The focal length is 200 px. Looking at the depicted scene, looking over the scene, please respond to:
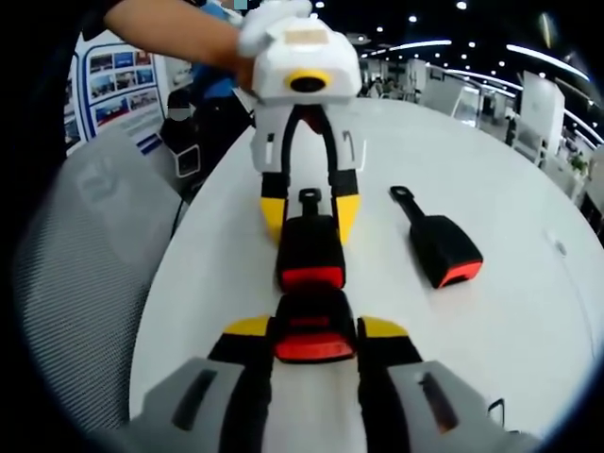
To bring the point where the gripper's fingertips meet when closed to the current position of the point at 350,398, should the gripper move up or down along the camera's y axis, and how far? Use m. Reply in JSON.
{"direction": "down", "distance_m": 0.043}

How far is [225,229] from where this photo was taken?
0.719 feet

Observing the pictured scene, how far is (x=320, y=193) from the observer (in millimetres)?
249

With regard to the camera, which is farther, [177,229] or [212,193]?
[212,193]

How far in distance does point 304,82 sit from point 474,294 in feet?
0.700

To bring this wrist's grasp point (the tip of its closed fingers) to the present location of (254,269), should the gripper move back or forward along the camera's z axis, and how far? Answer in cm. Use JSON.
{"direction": "forward", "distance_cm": 4.9}

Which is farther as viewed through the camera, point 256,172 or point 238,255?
point 256,172

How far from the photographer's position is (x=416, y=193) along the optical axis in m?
0.241

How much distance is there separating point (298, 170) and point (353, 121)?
175mm

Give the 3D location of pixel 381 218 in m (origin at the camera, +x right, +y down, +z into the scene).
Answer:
(0.080, -0.013, 0.210)

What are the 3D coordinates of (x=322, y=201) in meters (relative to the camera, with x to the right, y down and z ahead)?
(0.016, -0.036, 0.242)

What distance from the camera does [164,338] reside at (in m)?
0.120

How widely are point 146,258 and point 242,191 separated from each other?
0.170 metres

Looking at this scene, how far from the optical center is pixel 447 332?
109mm

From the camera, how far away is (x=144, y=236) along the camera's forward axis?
0.629 ft

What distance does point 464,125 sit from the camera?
698mm

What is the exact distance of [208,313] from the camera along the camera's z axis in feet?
0.463

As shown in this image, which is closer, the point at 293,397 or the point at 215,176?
the point at 293,397

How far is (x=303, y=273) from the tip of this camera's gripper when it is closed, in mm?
35

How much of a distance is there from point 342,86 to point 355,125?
0.050m

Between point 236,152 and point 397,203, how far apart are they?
1.266ft

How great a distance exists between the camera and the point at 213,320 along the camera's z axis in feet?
0.449

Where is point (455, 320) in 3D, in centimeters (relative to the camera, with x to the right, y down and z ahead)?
(11.6, 7.1, 11.4)

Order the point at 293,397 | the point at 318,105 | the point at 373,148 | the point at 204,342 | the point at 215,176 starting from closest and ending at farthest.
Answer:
1. the point at 293,397
2. the point at 204,342
3. the point at 318,105
4. the point at 215,176
5. the point at 373,148

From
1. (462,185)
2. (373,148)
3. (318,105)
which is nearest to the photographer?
(318,105)

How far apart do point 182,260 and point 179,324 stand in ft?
0.257

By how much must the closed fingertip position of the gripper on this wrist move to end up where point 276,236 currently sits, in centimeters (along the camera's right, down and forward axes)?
(-3.4, -5.6, 5.8)
